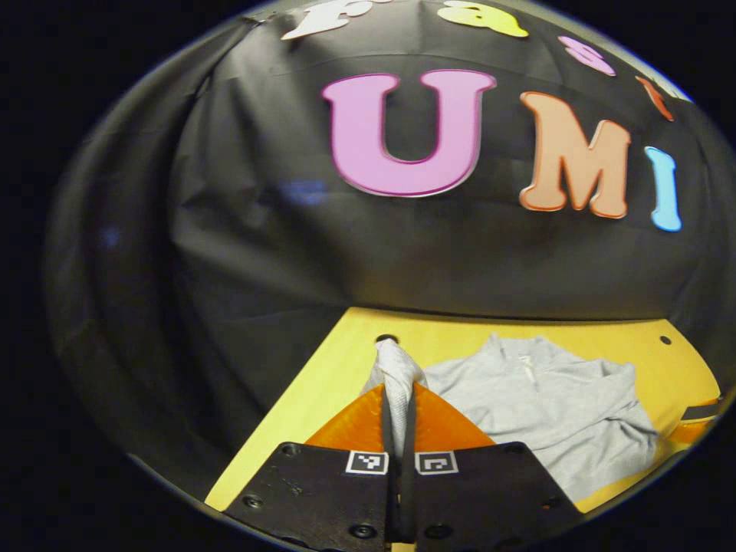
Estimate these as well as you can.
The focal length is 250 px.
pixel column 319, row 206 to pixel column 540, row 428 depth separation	28.6 centimeters
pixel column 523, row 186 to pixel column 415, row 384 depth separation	24.7 centimeters
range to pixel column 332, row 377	41.4 centimeters
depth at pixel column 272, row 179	47.1 centimeters
